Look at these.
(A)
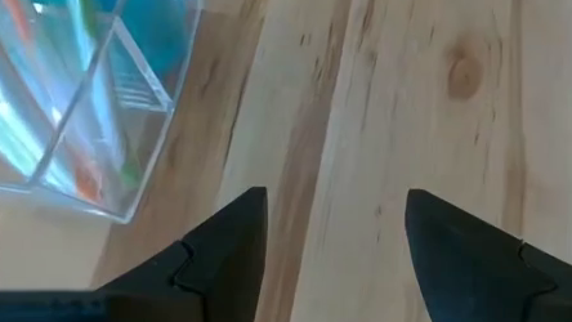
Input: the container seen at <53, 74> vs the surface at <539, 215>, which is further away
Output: The surface at <539, 215>.
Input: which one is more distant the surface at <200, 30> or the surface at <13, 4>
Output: The surface at <200, 30>.
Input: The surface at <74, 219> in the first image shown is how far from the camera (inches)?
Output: 7.6 inches.
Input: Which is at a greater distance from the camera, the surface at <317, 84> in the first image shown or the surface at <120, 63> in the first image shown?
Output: The surface at <317, 84> in the first image shown.
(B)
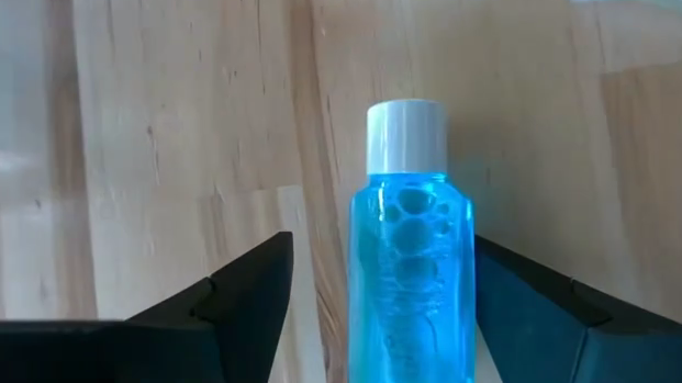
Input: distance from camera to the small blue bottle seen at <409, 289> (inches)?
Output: 3.4 inches.
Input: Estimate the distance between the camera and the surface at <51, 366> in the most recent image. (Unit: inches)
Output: 1.4 inches.
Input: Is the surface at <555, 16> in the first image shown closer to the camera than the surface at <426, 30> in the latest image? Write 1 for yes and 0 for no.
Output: 0
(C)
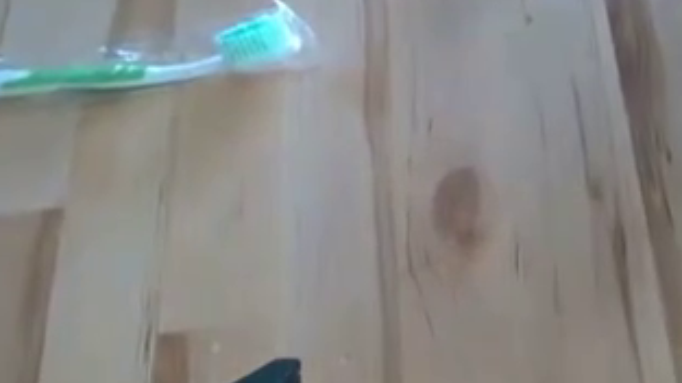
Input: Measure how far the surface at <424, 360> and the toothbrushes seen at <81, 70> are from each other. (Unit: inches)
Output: 7.5 inches.
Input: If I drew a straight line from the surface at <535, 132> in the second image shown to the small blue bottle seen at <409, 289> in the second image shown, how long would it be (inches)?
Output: 2.3 inches.
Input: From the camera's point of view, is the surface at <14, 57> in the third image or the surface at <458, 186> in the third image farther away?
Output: The surface at <14, 57> in the third image.
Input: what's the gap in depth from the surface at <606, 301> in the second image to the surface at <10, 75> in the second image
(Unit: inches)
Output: 3.1 inches.
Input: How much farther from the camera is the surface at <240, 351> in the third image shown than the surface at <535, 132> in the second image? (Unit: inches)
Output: 5.9 inches.
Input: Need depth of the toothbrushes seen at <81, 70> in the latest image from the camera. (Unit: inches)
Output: 12.5 inches.
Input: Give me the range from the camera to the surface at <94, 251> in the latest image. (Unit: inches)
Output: 11.2 inches.
